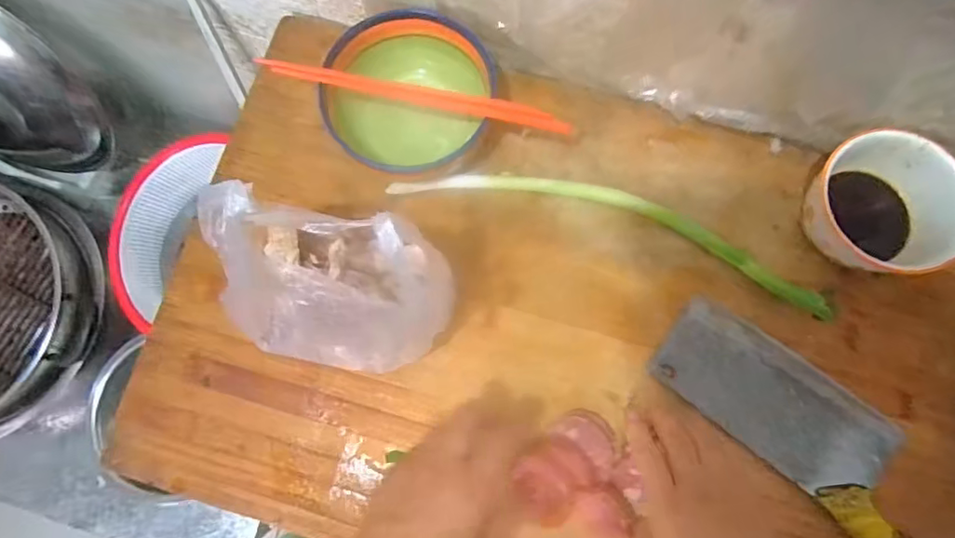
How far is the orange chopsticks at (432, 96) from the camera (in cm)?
41.8
